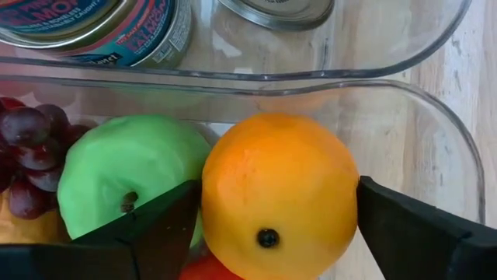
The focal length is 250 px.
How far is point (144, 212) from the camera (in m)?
0.073
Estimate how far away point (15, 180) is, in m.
0.120
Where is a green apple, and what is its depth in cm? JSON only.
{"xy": [127, 175], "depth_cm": 10.3}
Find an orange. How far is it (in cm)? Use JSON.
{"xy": [280, 194], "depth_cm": 8.5}
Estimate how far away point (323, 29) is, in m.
0.174
